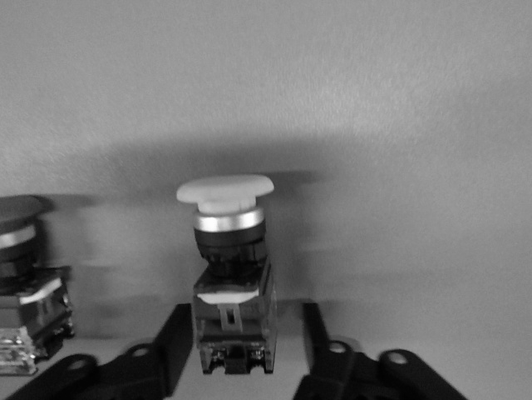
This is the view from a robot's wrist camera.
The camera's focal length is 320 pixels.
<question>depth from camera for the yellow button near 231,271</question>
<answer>12.9 cm</answer>
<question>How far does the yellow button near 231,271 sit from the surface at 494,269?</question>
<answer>12.1 cm</answer>
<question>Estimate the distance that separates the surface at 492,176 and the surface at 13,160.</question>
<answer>22.2 cm</answer>
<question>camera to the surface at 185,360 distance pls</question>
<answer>14.5 cm</answer>
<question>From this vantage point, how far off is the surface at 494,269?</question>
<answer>14.8 cm</answer>
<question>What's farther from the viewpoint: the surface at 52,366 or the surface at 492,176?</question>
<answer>the surface at 492,176</answer>
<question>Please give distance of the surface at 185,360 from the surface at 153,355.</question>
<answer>3.7 cm</answer>
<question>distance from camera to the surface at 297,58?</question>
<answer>13.6 cm</answer>
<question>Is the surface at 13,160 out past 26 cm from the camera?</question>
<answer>nope</answer>
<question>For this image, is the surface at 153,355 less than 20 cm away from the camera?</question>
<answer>yep</answer>
